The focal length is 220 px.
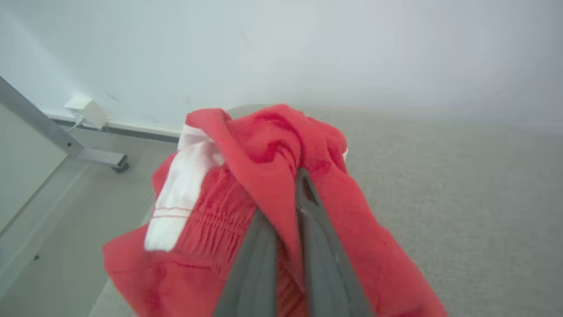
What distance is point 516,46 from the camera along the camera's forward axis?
0.951 feet

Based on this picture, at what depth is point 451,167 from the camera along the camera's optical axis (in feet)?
0.68

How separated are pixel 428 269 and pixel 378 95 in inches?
13.40

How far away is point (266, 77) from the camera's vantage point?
0.44 meters

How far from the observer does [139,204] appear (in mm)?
594

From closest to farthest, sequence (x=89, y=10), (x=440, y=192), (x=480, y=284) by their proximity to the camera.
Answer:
(x=480, y=284), (x=440, y=192), (x=89, y=10)

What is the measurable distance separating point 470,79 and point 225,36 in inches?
17.06

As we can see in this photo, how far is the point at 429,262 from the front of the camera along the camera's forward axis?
0.15m

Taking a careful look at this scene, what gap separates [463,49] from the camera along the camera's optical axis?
1.029ft

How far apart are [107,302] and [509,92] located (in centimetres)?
60.6

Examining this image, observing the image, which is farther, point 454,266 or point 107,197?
point 107,197

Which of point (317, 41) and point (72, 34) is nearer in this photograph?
point (317, 41)

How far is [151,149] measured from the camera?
2.398 feet

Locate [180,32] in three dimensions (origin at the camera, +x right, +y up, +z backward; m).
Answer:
(-0.199, 0.263, -0.407)

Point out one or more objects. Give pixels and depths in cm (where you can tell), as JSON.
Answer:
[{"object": "pale wall", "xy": [308, 44], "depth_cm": 36.7}, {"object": "metal frame leg", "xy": [44, 128]}, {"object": "white plug", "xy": [85, 110], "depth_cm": 64.5}, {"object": "crumpled red garment", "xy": [246, 145]}, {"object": "white band", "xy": [184, 185]}]

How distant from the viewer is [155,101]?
57.9cm

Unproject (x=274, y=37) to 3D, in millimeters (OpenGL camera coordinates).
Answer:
(-15, 229, -372)

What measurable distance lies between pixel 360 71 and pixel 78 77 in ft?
2.51
